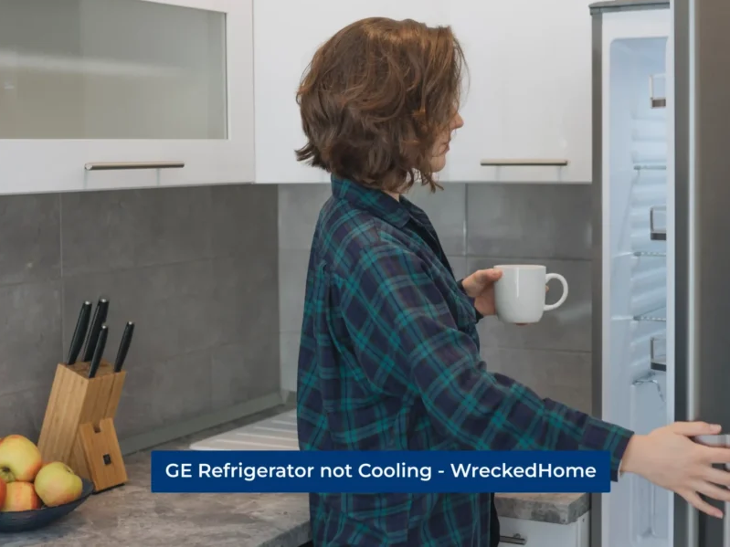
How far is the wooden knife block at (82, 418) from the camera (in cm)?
180.7
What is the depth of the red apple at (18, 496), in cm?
154.7
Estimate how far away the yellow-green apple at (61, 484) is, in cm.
156.5
